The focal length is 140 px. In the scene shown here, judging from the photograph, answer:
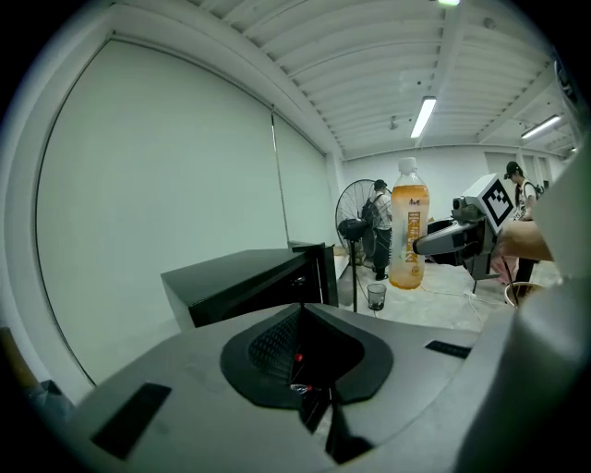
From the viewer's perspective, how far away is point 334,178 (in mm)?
2613

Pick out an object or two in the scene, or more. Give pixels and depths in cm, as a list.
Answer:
- bottle (407, 236): 18.3 cm

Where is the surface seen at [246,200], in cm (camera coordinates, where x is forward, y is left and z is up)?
(100.4, 38.2, 26.6)

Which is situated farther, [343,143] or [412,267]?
[343,143]

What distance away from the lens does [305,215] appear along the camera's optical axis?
177.9cm

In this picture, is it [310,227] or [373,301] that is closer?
[373,301]

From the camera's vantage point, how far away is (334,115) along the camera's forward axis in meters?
1.787

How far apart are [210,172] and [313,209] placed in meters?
1.476

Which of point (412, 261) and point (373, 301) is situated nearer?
point (412, 261)

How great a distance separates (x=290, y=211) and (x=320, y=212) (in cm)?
88.1

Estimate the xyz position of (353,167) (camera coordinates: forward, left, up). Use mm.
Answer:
(3167, -1424, 1722)

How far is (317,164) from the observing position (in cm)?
227.0

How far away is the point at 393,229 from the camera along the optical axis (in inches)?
8.03

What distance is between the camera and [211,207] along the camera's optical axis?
77.0 centimetres

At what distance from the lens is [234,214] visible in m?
0.913

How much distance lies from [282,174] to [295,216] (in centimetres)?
48.9

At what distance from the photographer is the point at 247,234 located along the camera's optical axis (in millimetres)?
1002

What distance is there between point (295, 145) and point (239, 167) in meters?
1.078
